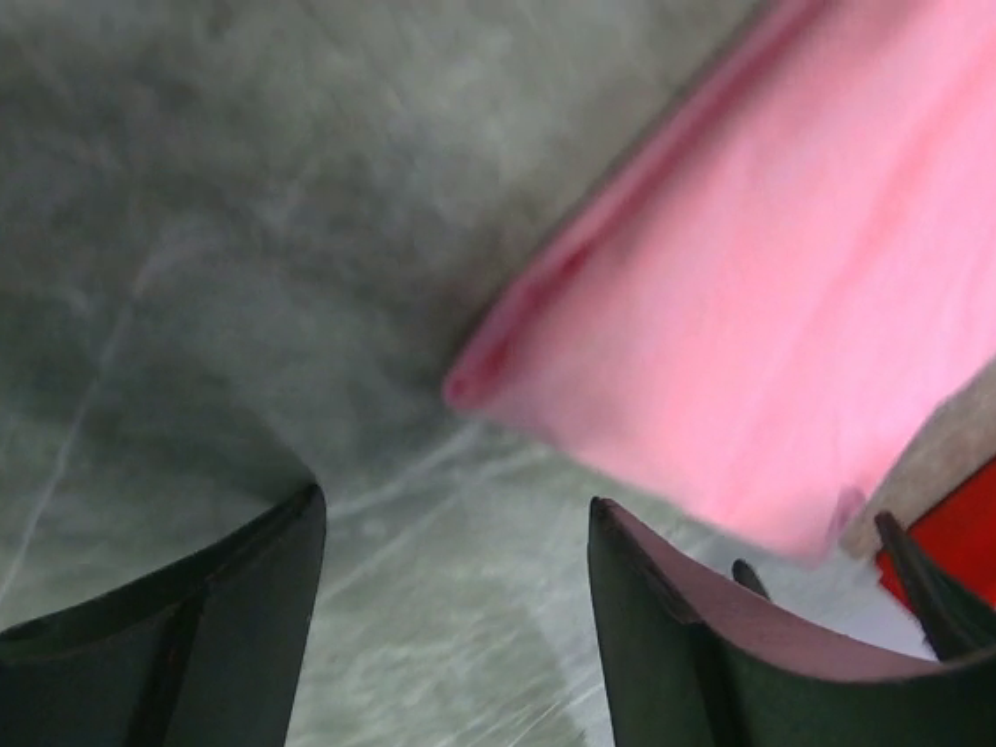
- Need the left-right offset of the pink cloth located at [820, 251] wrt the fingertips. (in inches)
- 3.4 inches to the right, more or less.
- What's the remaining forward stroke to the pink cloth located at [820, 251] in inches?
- Roughly 2.3 inches ahead of the tips.
